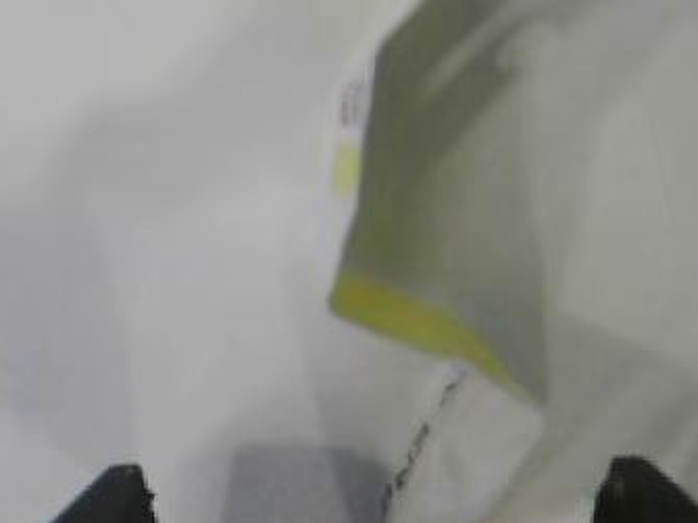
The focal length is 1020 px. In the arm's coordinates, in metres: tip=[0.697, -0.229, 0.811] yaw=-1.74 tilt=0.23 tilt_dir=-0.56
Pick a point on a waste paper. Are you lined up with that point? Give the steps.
Waste paper: at (440, 444)
Spot straight below the gripper: (356, 443)
Error right in the image ~ 0.011 m
Error up in the image ~ 0.000 m
Image right, in the arm's axes = (cos(yaw), sin(yaw)) = (cos(-1.74), sin(-1.74)) = (-0.168, -0.986)
Image up, in the arm's axes = (-sin(yaw), cos(yaw)) = (0.986, -0.168)
Move = error right * image right + error up * image up = 0.011 * (-0.168, -0.986) + 0.000 * (0.986, -0.168) = (-0.002, -0.011) m
New position = tip + move = (0.697, -0.229) + (-0.002, -0.011) = (0.695, -0.240) m
Distance to move = sqrt((-0.002)**2 + (-0.011)**2) = 0.011 m
Lined up (within 0.02 m)? 0.011 < 0.02, so yes
